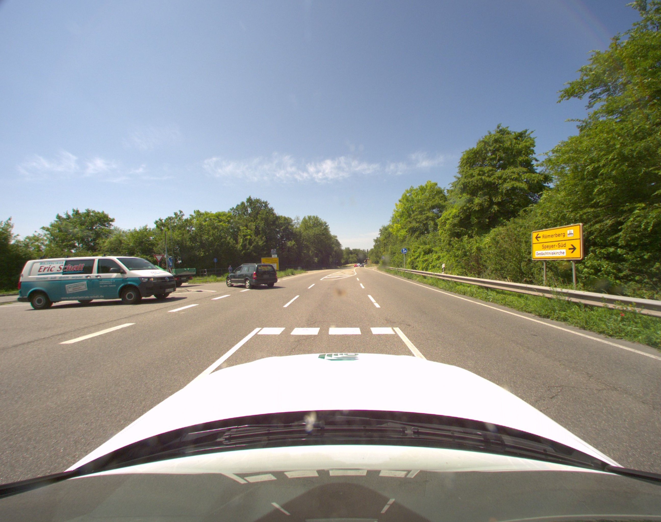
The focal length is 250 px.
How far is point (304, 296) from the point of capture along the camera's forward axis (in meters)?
10.8

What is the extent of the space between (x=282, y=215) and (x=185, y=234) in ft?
92.4

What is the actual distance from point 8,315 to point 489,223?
24298mm

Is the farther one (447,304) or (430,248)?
(430,248)

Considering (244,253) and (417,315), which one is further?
(244,253)

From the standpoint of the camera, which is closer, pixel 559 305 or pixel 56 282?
pixel 559 305

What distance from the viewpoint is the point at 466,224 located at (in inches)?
739

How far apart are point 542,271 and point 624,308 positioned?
5.61 m

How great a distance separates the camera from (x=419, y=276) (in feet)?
61.4

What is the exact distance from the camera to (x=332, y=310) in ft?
25.4

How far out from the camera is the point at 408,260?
2633 cm

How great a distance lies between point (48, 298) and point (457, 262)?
804 inches

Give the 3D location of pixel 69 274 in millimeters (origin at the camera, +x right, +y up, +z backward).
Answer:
(-10207, -585, -9499)

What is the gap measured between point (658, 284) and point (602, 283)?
2.44 meters

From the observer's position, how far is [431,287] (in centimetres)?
1385

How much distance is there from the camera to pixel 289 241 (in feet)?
193

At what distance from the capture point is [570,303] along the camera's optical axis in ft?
20.0

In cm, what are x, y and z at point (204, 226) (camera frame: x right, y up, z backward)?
(-2136, 536, -4052)

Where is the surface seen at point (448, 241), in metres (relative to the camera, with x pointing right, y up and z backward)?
(9.35, 1.48, -20.39)

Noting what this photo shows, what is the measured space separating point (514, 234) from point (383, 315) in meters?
9.10

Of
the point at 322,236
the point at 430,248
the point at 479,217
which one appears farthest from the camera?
the point at 322,236

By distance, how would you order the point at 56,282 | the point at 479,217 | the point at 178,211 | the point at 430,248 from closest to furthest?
the point at 56,282, the point at 479,217, the point at 430,248, the point at 178,211

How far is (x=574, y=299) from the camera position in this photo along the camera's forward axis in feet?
19.5
